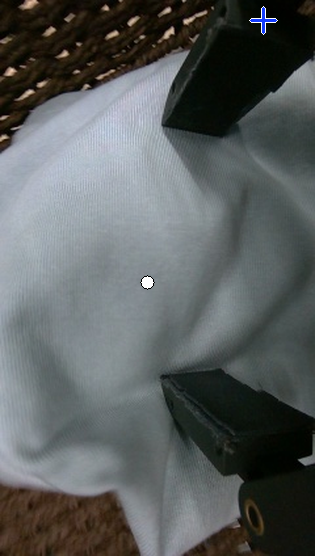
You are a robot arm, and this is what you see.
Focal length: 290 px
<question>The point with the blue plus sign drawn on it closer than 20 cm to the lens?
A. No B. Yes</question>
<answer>B. Yes</answer>
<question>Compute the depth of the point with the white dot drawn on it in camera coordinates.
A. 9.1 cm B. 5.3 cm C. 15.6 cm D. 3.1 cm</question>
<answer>A. 9.1 cm</answer>
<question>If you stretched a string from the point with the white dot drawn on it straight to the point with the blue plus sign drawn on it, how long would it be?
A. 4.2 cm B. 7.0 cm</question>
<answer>B. 7.0 cm</answer>
